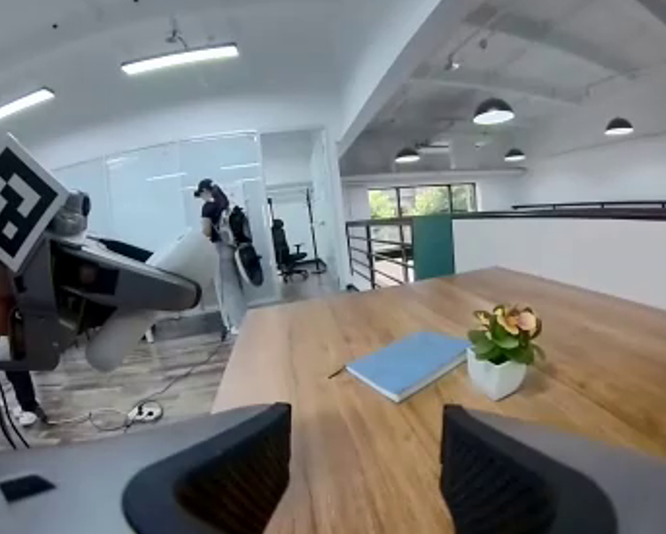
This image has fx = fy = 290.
Input: Need depth of the spot at pixel (280, 121) from the camera. Report lengths in meters.
Output: 3.8
Input: how far away is the spot at pixel (422, 362) from the camera in this shot
Report lengths in meters.
Output: 0.5
Input: When you look at this photo, can you tell me which of the two, the spot at pixel (441, 107) or the spot at pixel (393, 525), is positioned farther away from the camera that took it?
Output: spot at pixel (441, 107)
Input: So how far away from us is the spot at pixel (432, 249) in this picture in meters?
Output: 1.8
